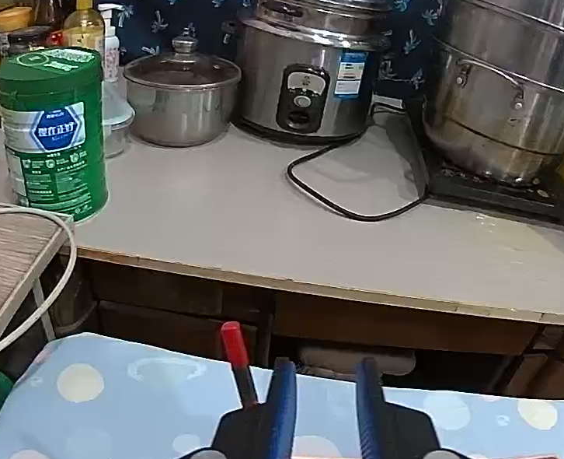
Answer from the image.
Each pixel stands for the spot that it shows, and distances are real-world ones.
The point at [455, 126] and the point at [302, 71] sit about 0.243 m from each other.
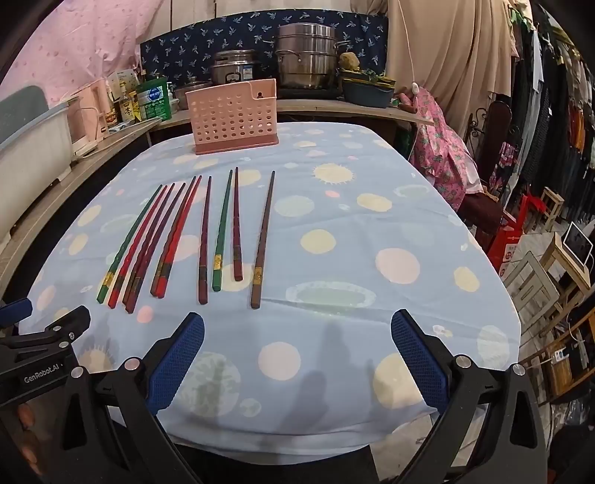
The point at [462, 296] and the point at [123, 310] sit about 0.331 m from each other.
